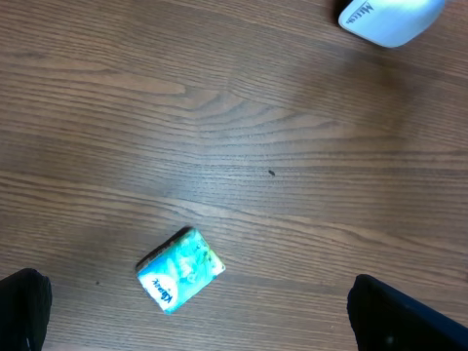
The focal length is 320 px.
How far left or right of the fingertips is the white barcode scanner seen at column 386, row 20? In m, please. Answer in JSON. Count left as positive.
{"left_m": -0.21}
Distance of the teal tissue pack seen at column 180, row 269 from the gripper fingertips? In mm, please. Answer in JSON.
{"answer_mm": 222}
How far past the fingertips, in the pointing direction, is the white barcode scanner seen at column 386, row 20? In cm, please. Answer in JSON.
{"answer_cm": 31}
